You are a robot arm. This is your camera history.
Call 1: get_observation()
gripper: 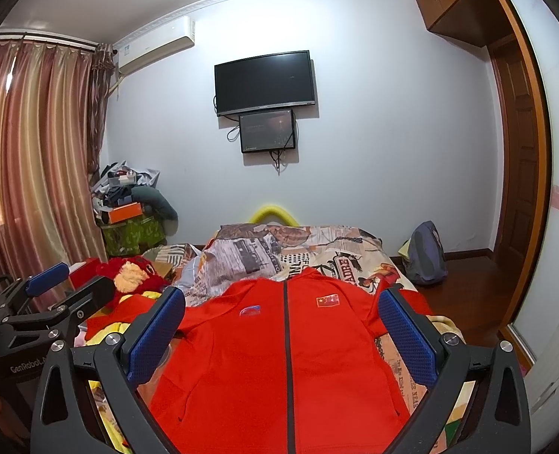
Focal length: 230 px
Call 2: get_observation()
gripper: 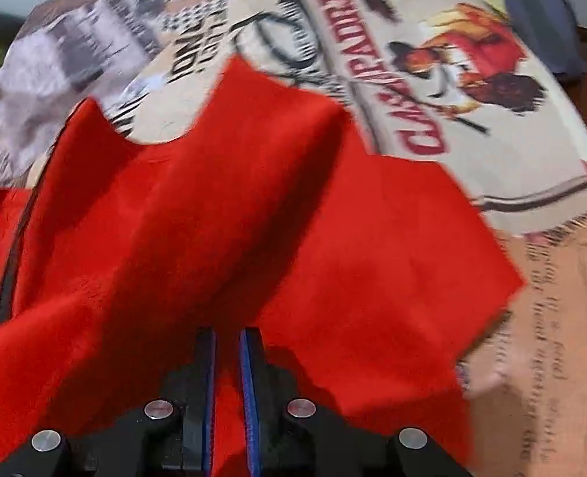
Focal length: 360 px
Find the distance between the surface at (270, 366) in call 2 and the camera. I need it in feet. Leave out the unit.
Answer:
0.3
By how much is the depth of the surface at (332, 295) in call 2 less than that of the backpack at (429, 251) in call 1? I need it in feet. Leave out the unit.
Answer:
4.1
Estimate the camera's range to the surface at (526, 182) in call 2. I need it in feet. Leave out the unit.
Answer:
0.7
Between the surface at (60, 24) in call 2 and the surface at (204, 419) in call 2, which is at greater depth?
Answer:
surface at (60, 24) in call 2
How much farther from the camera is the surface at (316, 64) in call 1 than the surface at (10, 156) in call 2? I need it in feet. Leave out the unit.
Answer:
3.1
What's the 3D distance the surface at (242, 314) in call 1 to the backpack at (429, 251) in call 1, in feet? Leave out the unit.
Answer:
4.7
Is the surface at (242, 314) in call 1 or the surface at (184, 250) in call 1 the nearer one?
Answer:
surface at (242, 314) in call 1
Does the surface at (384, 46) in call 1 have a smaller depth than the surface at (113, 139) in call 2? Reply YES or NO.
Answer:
NO
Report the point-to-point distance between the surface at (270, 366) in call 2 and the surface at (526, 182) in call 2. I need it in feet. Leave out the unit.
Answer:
0.7
